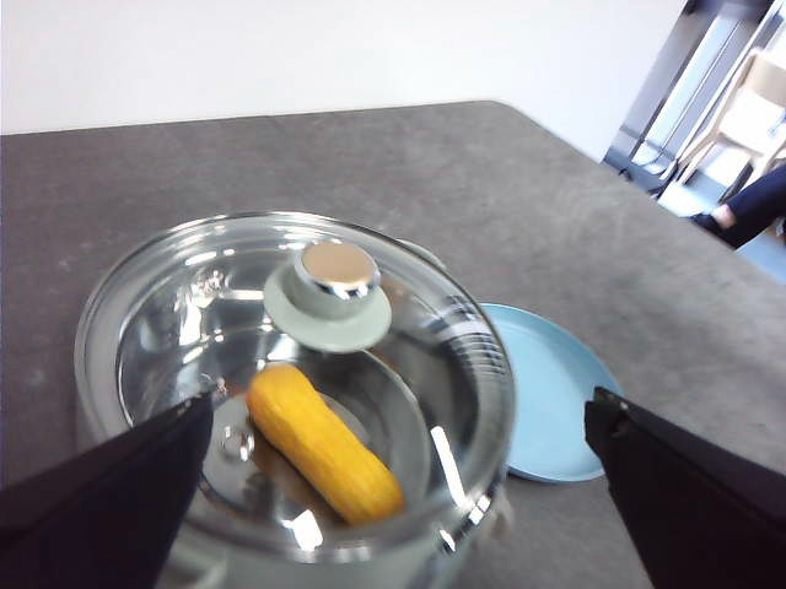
If the photo were flipped upside down, which of the corn or the lid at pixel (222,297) would end up nearer the top edge?
the corn

With a dark bar growing down from the image's top, would the lid stay uncovered longer than the corn?
no

